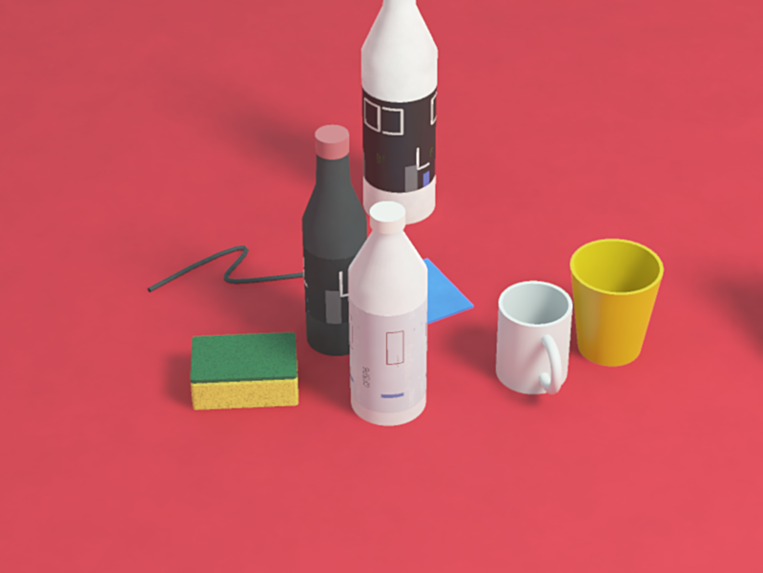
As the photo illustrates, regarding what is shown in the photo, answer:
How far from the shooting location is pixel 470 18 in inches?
86.19

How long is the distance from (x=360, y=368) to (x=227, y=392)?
12.7 centimetres

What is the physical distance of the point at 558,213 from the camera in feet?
6.092

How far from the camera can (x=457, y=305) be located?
1730 mm

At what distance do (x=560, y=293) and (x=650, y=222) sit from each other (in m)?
0.260

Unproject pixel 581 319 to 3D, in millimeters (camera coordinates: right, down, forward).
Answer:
(186, 31, 1640)

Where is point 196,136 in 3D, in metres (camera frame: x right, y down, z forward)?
(-0.208, -0.169, 1.980)

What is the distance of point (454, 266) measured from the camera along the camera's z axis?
1.784 meters

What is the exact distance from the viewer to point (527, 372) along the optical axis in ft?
5.294

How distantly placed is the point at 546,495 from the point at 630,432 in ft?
0.377

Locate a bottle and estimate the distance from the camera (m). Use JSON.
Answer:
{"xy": [387, 322], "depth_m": 1.522}

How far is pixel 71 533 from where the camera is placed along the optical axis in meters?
1.491

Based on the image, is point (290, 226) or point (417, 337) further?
point (290, 226)

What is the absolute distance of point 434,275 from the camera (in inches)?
69.63

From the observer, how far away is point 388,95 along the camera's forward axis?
174.8 centimetres

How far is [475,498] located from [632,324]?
23.5 centimetres

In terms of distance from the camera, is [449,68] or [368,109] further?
[449,68]

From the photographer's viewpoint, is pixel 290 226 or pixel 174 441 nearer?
pixel 174 441
